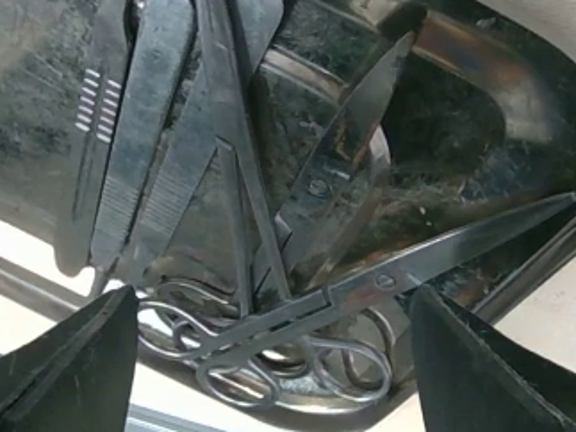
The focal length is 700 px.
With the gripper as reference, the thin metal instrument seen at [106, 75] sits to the left.
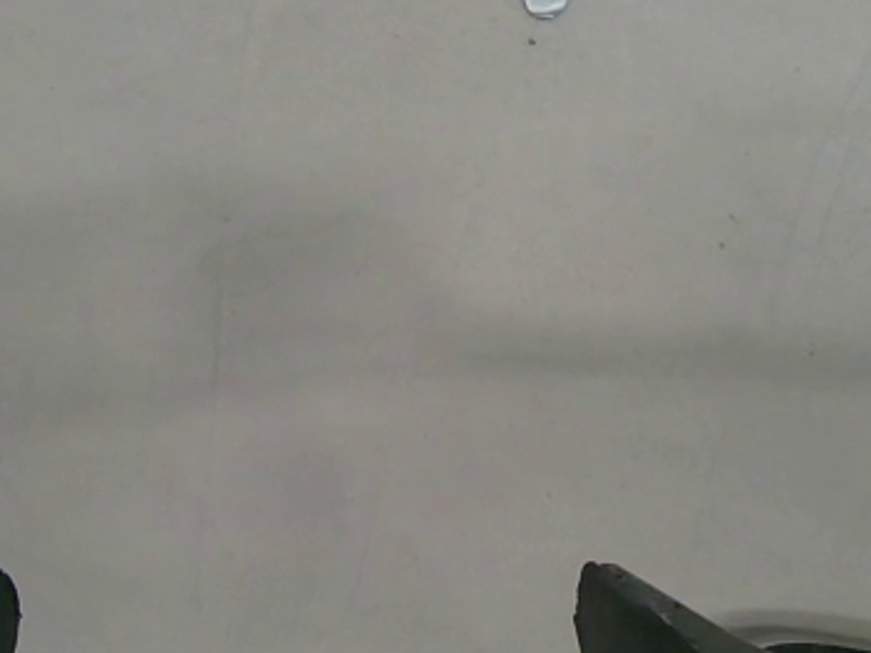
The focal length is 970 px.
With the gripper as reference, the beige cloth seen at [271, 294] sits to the left.
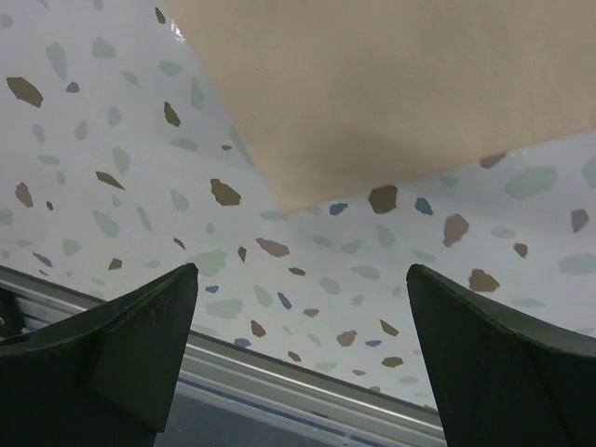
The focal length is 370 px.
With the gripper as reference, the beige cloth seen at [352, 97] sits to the right.
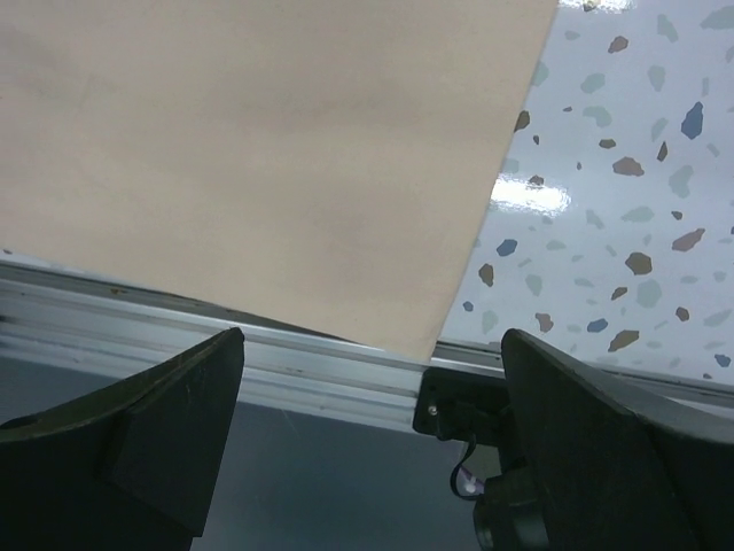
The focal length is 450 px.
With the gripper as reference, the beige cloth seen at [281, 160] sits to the left.
